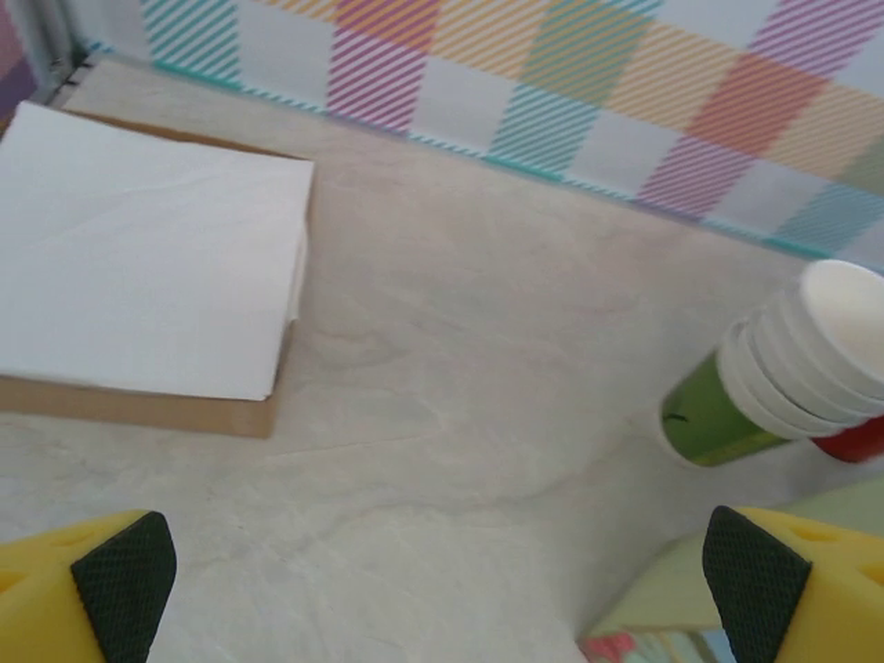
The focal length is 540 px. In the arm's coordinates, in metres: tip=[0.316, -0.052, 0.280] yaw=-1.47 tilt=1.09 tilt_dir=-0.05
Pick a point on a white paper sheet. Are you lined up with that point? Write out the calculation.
White paper sheet: at (148, 249)
Spot straight below the gripper: (307, 655)
Gap right in the picture ≈ -0.132 m
Gap up in the picture ≈ 0.212 m
Picture right, in the arm's axes = (cos(yaw), sin(yaw)) = (cos(-1.47), sin(-1.47)) = (0.101, -0.995)
Picture up, in the arm's axes = (-sin(yaw), cos(yaw)) = (0.995, 0.101)
Move = gap right × picture right + gap up × picture up = -0.132 × (0.101, -0.995) + 0.212 × (0.995, 0.101) = (0.198, 0.153) m
Goal = tip + move = (0.316, -0.052) + (0.198, 0.153) = (0.514, 0.101) m
Distance to move = √(0.198² + 0.153²) = 0.250 m
Lined up (within 0.02 m)? 0.250 ≥ 0.02, so no
